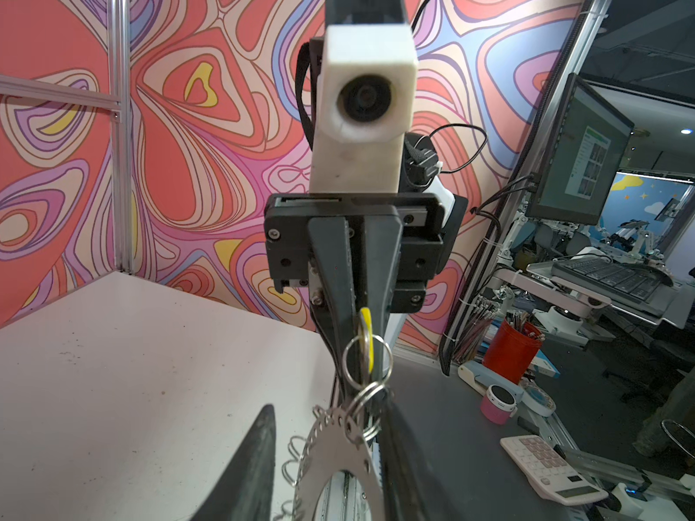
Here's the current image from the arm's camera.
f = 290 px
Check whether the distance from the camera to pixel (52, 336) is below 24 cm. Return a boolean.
false
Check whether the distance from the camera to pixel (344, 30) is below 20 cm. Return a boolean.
true
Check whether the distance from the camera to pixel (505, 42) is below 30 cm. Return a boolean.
false
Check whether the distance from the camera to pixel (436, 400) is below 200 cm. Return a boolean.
true
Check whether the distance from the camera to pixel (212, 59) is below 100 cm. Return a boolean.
true
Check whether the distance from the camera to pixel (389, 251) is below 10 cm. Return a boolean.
false
